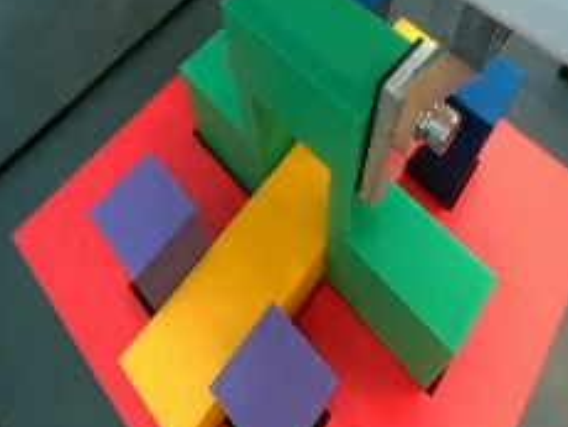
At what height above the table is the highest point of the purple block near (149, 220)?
It reaches 109 millimeters.
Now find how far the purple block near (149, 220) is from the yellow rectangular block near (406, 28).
About 162 millimeters, straight-line.
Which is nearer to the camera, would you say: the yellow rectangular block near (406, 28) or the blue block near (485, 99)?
It looks like the blue block is nearer.
